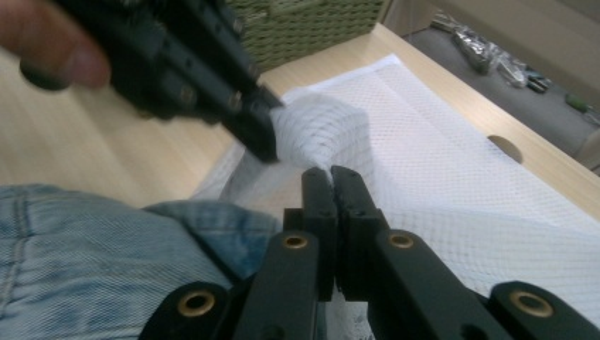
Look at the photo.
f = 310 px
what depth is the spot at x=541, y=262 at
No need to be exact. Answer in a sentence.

The depth of the spot at x=541, y=262 is 11 inches.

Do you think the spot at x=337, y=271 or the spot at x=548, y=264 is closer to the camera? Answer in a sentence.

For the spot at x=337, y=271 versus the spot at x=548, y=264, closer to the camera is the spot at x=337, y=271.

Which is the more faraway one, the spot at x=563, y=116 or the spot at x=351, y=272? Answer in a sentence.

Measured from the camera, the farther of the spot at x=563, y=116 and the spot at x=351, y=272 is the spot at x=563, y=116.

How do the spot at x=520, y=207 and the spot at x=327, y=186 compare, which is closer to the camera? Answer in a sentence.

In this photo, of the spot at x=520, y=207 and the spot at x=327, y=186, the one closer to the camera is the spot at x=327, y=186.

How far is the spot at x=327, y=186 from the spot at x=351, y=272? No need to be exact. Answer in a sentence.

Taking depth into account, the spot at x=327, y=186 and the spot at x=351, y=272 are 1 inch apart.

